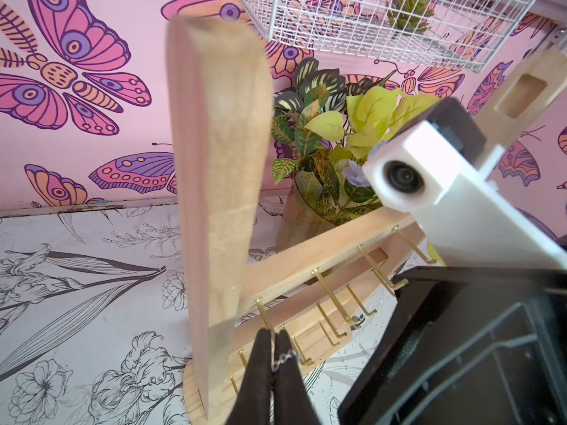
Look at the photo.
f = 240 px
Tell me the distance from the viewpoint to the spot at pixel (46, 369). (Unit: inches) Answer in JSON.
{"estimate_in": 10.8}

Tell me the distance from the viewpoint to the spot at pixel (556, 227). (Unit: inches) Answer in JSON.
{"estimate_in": 21.8}

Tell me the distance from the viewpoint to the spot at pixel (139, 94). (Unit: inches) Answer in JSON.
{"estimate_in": 13.3}

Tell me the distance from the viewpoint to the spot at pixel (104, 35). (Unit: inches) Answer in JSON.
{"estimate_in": 11.1}

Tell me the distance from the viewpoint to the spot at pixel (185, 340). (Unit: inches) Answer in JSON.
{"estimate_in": 13.0}

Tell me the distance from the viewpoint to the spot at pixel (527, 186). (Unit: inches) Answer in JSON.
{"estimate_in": 23.1}

